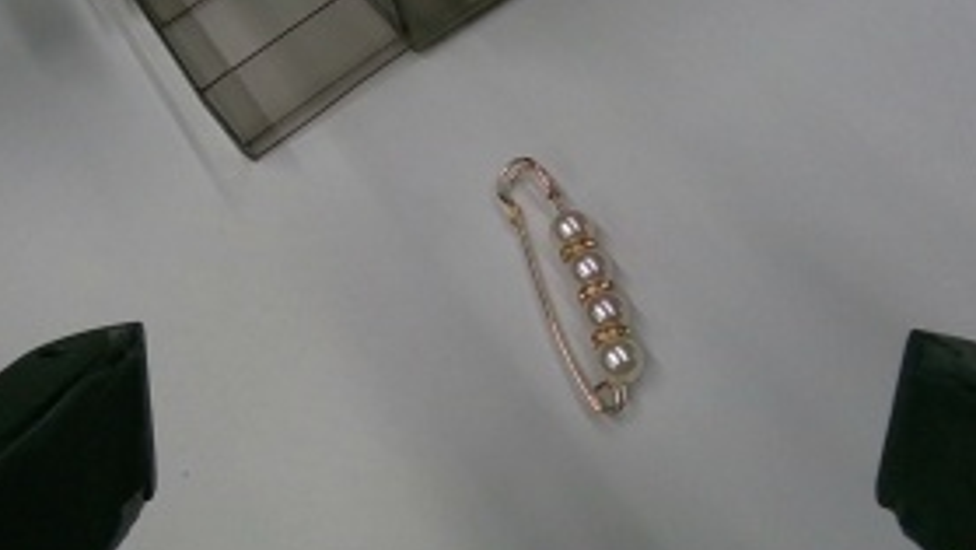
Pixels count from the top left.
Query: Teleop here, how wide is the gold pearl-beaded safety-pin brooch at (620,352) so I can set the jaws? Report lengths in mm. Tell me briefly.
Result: The physical width of the gold pearl-beaded safety-pin brooch at (620,352) comes out to 20 millimeters.
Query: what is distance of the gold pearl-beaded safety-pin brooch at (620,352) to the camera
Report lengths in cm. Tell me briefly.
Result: Along the camera's viewing axis, the gold pearl-beaded safety-pin brooch at (620,352) is 18.1 centimeters out.
